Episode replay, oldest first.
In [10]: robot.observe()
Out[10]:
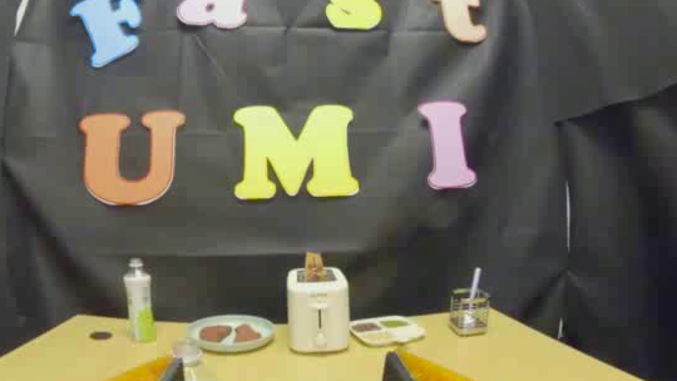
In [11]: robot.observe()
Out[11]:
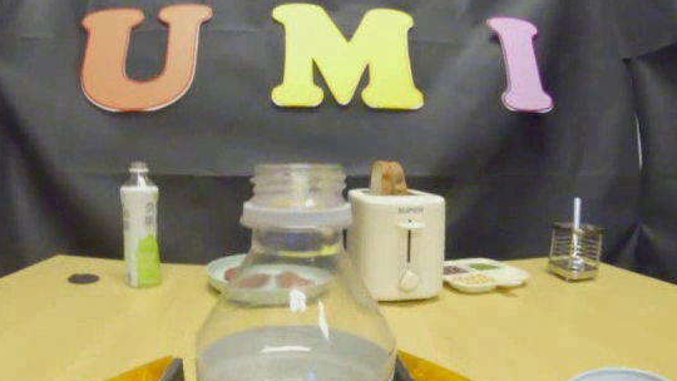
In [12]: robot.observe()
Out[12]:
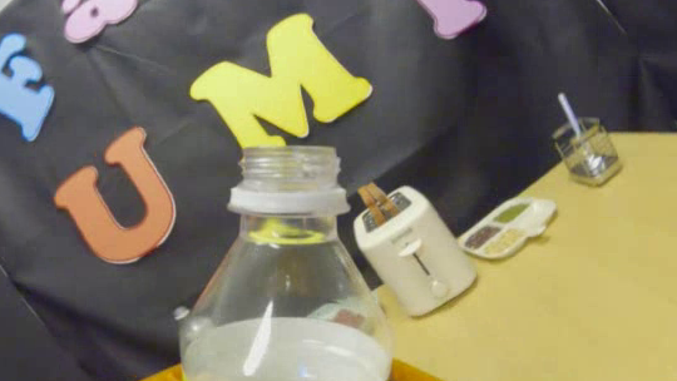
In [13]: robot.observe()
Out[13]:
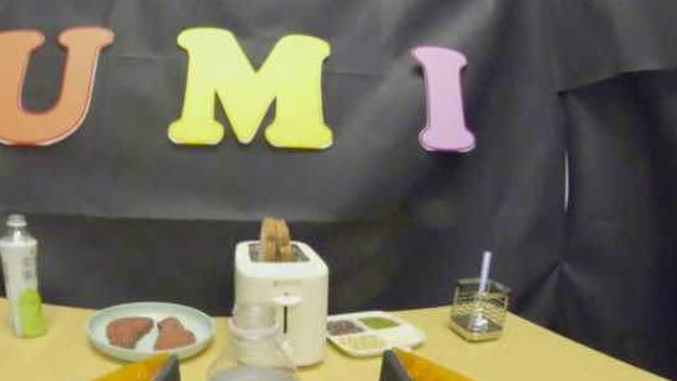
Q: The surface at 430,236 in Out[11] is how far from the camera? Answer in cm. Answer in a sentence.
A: The surface at 430,236 in Out[11] is at a depth of 55.4 cm.
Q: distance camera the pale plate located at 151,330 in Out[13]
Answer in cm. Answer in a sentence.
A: From the lens, the pale plate located at 151,330 in Out[13] is about 56.6 cm away.
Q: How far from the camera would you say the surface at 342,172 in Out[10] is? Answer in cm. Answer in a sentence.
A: The surface at 342,172 in Out[10] is at a depth of 113.8 cm.
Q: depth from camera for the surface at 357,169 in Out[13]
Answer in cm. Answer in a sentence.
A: The camera depth at the surface at 357,169 in Out[13] is 86.9 cm.
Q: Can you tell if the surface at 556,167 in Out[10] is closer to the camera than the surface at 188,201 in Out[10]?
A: No
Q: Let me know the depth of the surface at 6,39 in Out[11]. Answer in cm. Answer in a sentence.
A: The surface at 6,39 in Out[11] lies at roughly 63.7 cm from the camera.
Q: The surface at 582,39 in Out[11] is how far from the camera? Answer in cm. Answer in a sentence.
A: The estimated depth of the surface at 582,39 in Out[11] from the camera is 98.3 cm.
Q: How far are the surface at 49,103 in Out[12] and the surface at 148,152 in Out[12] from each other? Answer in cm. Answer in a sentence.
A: A string stretched from the surface at 49,103 in Out[12] to the surface at 148,152 in Out[12] would measure 35.8 cm.
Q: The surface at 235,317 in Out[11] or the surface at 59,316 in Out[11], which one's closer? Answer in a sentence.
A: Looking at the surface at 59,316 in Out[11] and the surface at 235,317 in Out[11], the camera sits closer to the surface at 235,317 in Out[11].
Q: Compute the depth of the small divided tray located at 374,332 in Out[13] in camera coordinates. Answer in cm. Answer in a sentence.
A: The distance from the camera to the small divided tray located at 374,332 in Out[13] comes out to 63.0 cm.
